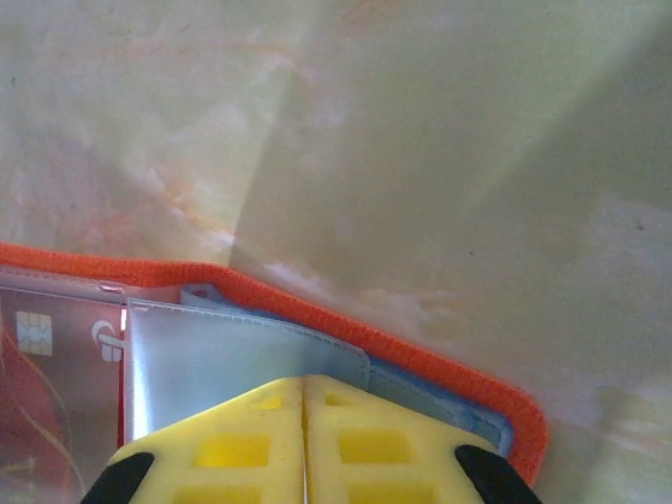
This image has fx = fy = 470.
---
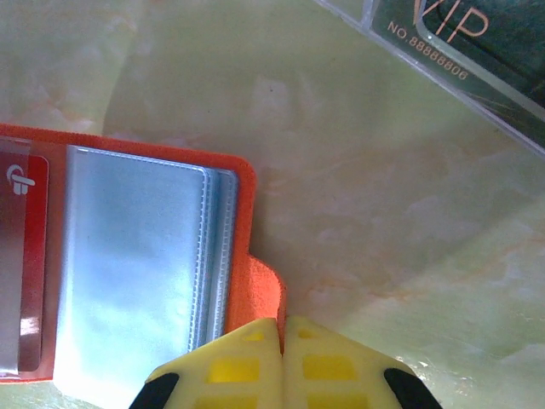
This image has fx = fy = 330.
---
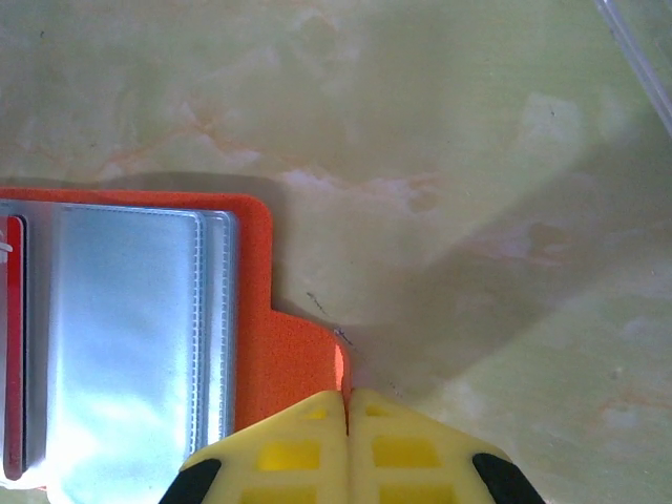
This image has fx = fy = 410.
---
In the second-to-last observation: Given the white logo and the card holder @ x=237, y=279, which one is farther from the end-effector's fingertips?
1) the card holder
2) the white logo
2

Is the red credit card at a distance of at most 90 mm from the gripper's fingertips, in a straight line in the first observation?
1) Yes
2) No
1

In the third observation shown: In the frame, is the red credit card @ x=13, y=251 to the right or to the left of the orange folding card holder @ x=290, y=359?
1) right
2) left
2

